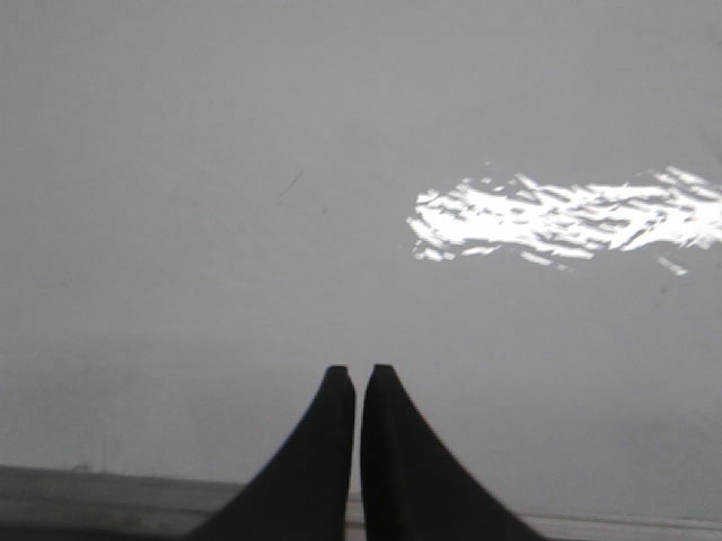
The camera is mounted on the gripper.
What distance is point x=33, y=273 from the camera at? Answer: Approximately 0.236 metres.
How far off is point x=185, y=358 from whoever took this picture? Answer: Its depth is about 0.222 metres.
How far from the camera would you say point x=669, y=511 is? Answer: Roughly 0.196 metres from the viewpoint.
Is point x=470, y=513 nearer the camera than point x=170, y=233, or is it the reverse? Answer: Going with point x=470, y=513.
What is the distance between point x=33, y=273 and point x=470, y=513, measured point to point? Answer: Roughly 0.228 metres.
